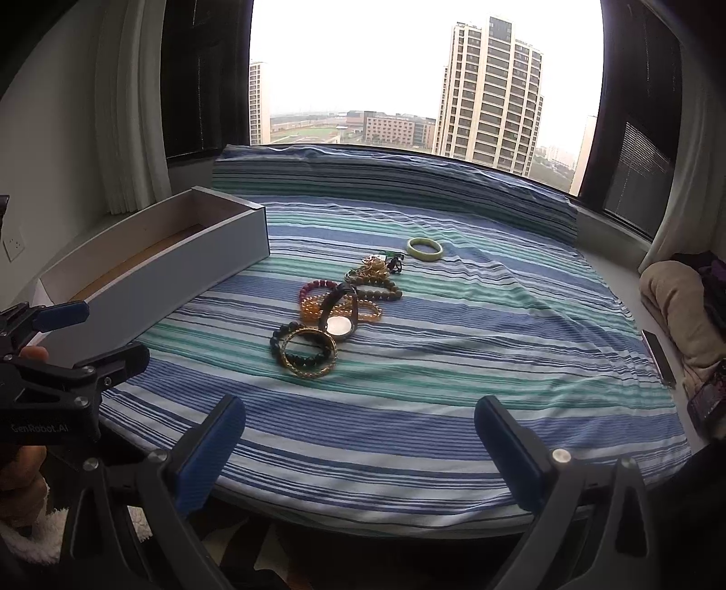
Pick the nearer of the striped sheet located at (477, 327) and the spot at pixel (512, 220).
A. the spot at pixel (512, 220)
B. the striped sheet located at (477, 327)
B.
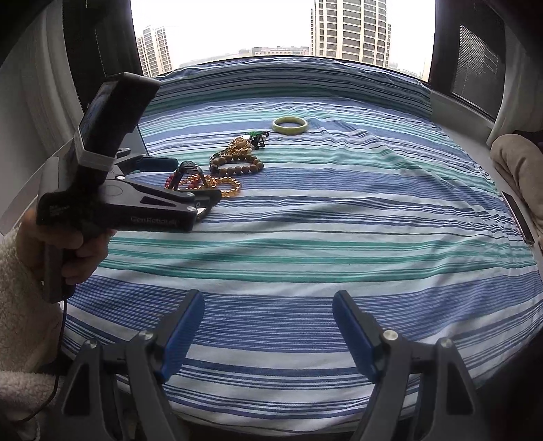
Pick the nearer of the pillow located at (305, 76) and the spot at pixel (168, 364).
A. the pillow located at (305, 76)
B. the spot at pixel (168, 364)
B.
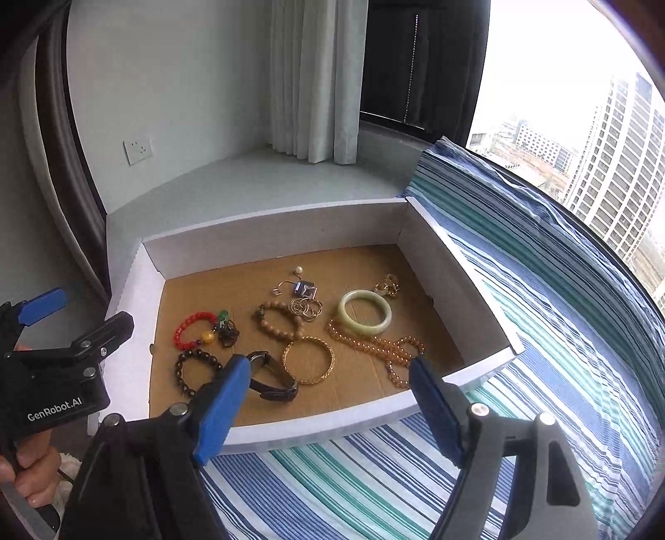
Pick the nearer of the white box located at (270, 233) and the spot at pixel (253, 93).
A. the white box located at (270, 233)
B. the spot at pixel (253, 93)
A.
